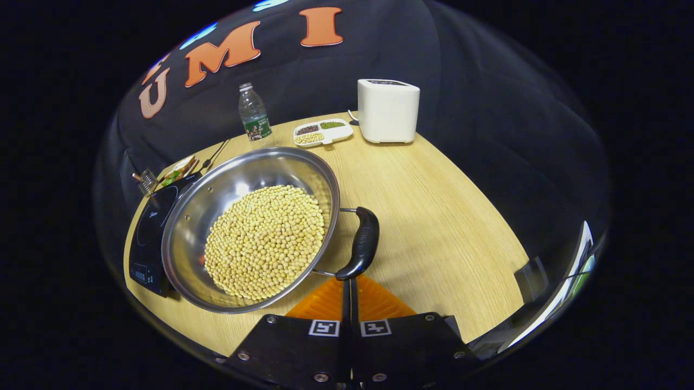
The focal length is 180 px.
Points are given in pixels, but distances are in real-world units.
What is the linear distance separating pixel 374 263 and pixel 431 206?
130mm

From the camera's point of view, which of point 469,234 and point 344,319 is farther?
point 469,234

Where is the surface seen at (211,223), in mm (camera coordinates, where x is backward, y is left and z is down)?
(-225, 230, 46)

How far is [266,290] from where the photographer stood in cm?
15.1

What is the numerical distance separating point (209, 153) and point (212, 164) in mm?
162

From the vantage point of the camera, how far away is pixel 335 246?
203 millimetres

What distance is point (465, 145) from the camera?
2.018ft

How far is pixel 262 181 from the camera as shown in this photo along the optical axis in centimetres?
27.7

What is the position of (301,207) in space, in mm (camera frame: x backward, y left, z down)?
(-236, 64, 12)

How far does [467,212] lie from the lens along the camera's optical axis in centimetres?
21.8

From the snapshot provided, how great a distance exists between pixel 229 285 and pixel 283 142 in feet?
1.421

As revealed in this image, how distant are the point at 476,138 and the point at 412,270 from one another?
2.342 feet

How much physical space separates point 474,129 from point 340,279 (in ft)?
2.608

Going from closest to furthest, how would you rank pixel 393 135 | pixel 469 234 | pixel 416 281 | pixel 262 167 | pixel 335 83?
pixel 416 281 < pixel 469 234 < pixel 262 167 < pixel 393 135 < pixel 335 83

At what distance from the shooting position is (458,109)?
0.551 meters

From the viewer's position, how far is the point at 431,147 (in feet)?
1.189

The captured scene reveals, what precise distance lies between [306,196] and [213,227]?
0.174 m

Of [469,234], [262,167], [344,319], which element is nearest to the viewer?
[344,319]

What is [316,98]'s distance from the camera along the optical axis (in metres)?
0.610

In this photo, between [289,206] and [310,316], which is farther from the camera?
[289,206]

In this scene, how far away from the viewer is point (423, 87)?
612 mm

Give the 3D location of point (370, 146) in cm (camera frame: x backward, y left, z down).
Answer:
(-37.8, -5.3, -13.8)

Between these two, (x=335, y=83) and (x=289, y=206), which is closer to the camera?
(x=289, y=206)
